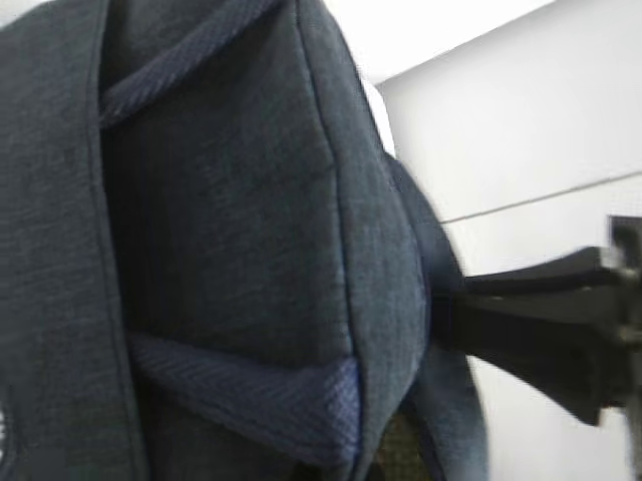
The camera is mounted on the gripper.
Out of the surface at [623, 43] and the surface at [452, 71], which one is the farther away?
Answer:
surface at [452, 71]
Find the distance between the surface at [612, 179] and the camera. [centimetres]
Answer:
61.1
Judge whether the surface at [491, 41] lies more than 200 centimeters away from the camera.
Answer:
no
How far into the scene is the surface at [527, 415], counting from the camera, in centimetres?
Answer:
66.0
Checking: how far is the surface at [508, 128] from the surface at [612, 179], in centimetres?
Answer:
14.2
Distance, the surface at [491, 41] to the surface at [452, 71], in centimetres?
Answer:
6.2
Estimate how far the surface at [478, 186] lies from the surface at [623, 43] in the physical scene. [centimetres]
Answer:
23.9
